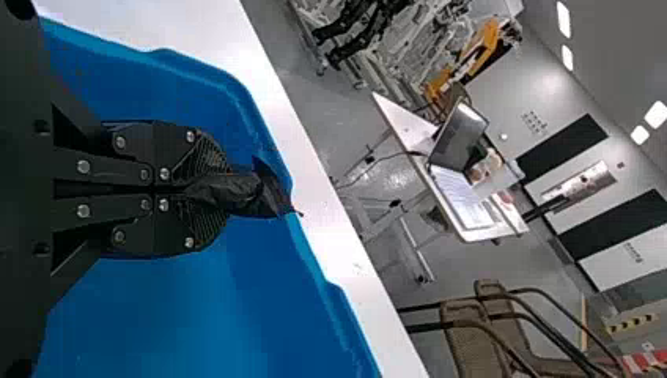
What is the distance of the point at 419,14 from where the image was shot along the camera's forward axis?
485.1cm

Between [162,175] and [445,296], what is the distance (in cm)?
246.3

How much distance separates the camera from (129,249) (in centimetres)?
13.2

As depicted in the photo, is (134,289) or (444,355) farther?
(444,355)

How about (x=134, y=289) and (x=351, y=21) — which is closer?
(x=134, y=289)

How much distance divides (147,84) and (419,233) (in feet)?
8.141

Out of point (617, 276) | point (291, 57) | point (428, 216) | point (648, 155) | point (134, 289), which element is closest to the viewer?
point (134, 289)

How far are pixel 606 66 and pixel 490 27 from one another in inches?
88.05

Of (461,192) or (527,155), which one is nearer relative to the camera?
(461,192)

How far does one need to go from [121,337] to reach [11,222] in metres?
0.154

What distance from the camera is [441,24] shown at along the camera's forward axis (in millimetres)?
3855

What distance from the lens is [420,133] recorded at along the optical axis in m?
1.356

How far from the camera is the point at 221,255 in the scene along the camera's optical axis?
283 mm

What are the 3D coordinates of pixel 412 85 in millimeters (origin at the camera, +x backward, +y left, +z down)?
(-5537, -1201, -1648)

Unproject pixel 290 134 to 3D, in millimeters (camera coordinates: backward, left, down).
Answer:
(-480, 68, -74)

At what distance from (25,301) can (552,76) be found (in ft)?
29.897

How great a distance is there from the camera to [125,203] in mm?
128

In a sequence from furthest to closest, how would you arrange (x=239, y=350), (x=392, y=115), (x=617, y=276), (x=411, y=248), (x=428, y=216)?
(x=617, y=276) → (x=411, y=248) → (x=428, y=216) → (x=392, y=115) → (x=239, y=350)

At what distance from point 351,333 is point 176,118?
22.4 cm

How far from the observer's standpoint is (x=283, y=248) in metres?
0.260

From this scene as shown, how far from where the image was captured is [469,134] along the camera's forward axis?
1247 mm

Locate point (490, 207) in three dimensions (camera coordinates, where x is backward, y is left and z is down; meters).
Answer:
(-1.402, -0.622, 0.081)

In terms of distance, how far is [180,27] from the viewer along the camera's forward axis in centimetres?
43.3
